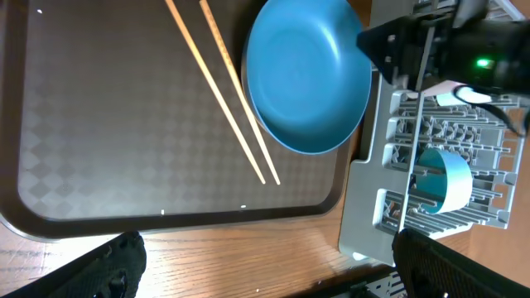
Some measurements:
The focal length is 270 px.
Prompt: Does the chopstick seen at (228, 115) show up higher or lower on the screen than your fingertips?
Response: higher

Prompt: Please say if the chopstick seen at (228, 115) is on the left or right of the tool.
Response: left

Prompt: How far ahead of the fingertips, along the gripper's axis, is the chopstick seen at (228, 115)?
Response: 0.237 meters

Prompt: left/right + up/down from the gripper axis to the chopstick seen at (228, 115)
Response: left by 0.045 meters, down by 0.033 meters

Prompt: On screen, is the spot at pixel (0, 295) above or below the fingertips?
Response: below

